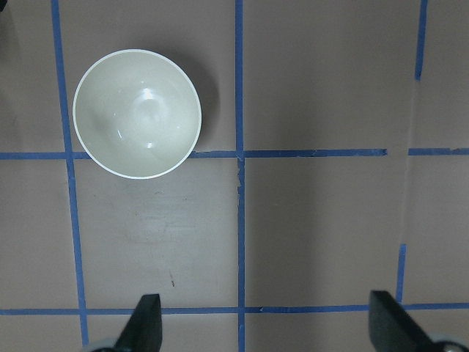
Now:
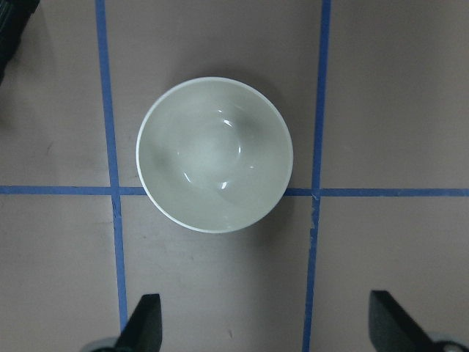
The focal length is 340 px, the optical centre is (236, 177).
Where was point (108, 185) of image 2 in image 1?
[63, 150]
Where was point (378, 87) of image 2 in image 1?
[284, 62]
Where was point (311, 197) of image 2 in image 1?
[236, 158]
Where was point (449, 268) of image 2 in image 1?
[366, 222]
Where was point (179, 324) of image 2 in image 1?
[127, 275]
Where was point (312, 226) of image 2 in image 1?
[239, 184]
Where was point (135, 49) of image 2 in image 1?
[82, 37]
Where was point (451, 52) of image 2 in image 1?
[344, 30]
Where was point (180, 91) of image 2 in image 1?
[109, 63]
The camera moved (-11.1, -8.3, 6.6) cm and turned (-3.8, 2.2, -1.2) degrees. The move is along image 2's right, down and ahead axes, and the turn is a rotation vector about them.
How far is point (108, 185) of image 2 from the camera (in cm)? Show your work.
In image 1: (63, 150)
Lens distortion: small
With the camera's turn undone = (63, 150) rotated by (3.8, -2.2, 1.2) degrees = (46, 122)
Shift in y = 122 - 185 = -63 px
Pixels from centre = 122 - 177 = -55 px
Depth = (focal length * move down - pixels from centre * move ahead) / shift = (340 * (-8.3) - (-55) * 6.6) / (-63) = (-2822 - (-363)) / (-63) = -2459 / (-63) = 39.0 cm
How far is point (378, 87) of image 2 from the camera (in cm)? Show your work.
In image 1: (284, 62)
Lens distortion: small
With the camera's turn undone = (284, 62) rotated by (3.8, -2.2, 1.2) degrees = (274, 38)
Shift in x = 274 - 378 = -104 px
Pixels from centre = 274 - 236 = 38 px
Depth = (focal length * move right - pixels from centre * move ahead) / shift = (340 * (-11.1) - 38 * 6.6) / (-104) = (-3774 - 250.8) / (-104) = -4024.8 / (-104) = 38.7 cm
